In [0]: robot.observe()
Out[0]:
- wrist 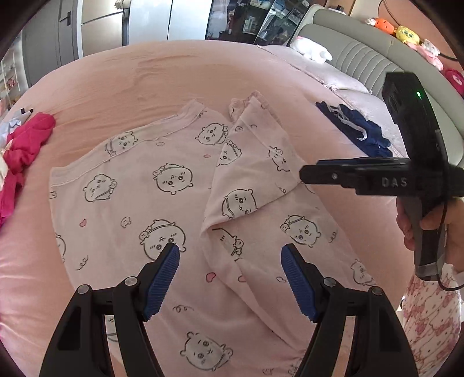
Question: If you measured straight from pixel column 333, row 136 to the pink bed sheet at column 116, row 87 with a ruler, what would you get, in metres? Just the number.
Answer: 0.500

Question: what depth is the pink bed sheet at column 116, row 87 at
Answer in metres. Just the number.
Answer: 0.292

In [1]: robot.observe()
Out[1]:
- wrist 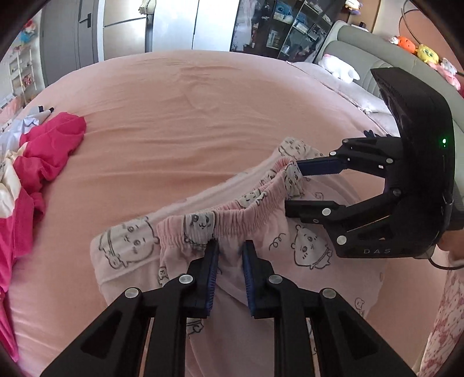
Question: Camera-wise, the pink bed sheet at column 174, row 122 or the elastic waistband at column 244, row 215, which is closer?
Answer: elastic waistband

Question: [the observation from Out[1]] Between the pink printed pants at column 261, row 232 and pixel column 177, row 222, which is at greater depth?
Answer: pink printed pants at column 261, row 232

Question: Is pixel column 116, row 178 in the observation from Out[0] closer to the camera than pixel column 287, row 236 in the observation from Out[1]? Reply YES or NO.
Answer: NO.

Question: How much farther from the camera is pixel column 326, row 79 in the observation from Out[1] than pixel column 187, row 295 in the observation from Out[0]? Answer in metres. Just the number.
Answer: 0.600

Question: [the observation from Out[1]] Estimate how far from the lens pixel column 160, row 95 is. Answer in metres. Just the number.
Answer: 0.283

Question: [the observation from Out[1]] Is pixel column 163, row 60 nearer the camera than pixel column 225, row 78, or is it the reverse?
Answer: pixel column 225, row 78

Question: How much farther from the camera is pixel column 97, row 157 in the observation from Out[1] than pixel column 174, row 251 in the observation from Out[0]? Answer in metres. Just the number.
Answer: 0.067

